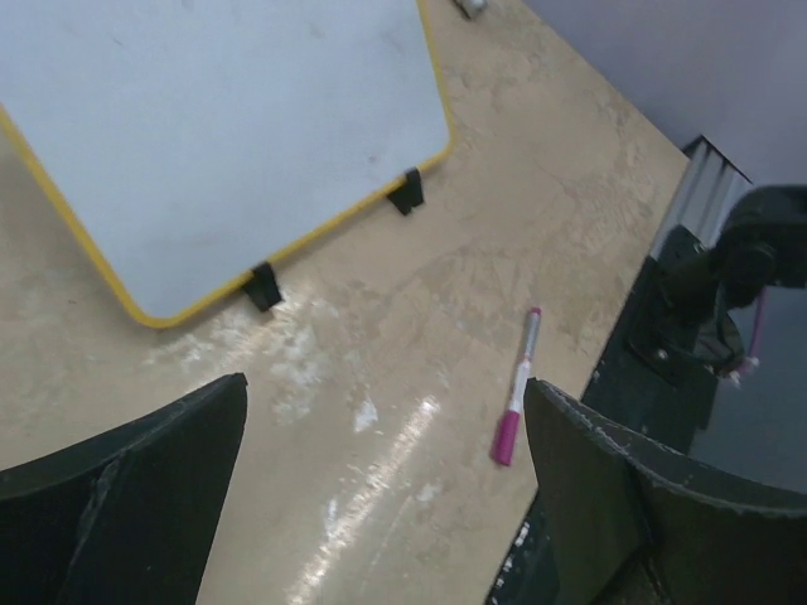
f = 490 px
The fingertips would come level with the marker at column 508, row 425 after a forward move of 102 millimeters.
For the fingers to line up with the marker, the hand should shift 84 millimeters to the right.
